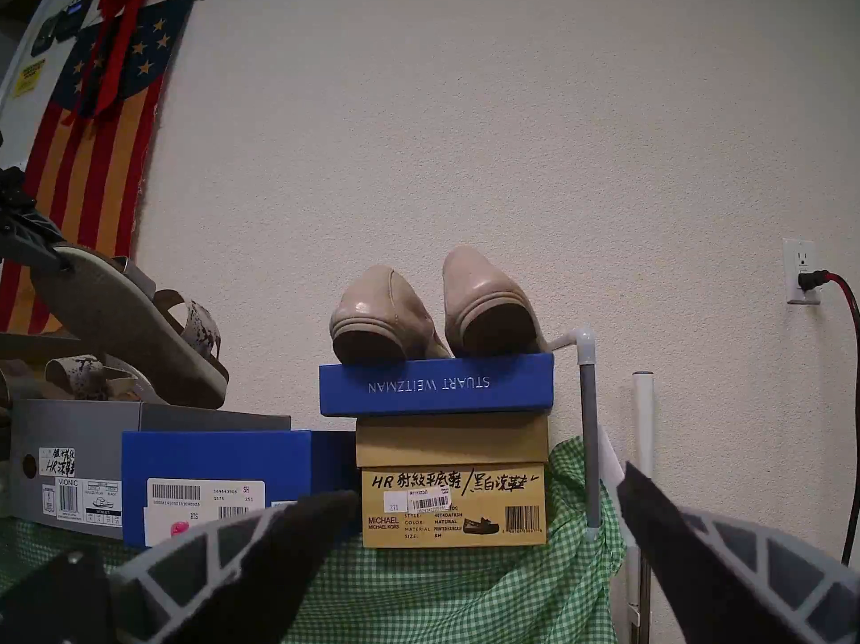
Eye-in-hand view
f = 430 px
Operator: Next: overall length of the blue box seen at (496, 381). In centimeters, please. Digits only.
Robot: 16.5
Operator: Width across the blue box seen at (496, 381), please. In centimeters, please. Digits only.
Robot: 3.7
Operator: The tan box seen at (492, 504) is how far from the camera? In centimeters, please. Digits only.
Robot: 32.4
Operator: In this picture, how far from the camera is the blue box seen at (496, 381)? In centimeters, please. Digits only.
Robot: 29.1
